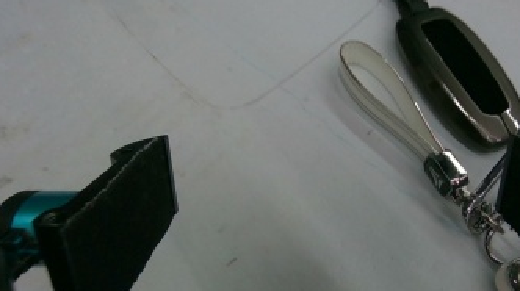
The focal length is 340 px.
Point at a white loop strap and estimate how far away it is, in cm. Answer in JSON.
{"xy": [408, 125], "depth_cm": 15.4}
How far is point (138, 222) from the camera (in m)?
0.075
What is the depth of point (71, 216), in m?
0.057
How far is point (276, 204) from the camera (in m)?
0.154
